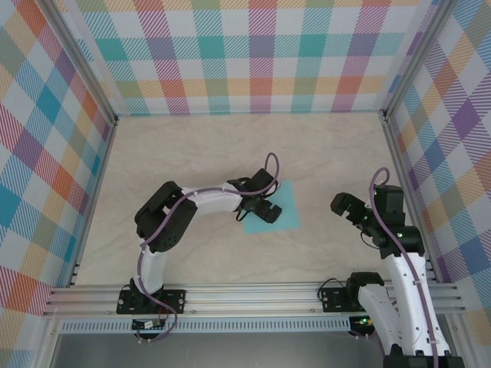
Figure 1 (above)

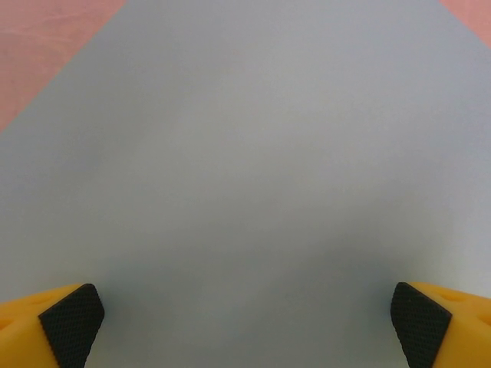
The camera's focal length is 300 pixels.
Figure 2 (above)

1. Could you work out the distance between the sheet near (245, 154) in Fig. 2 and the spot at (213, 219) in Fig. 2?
0.9 in
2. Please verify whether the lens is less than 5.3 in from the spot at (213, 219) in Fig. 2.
Yes
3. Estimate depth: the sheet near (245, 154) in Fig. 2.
3.7 in
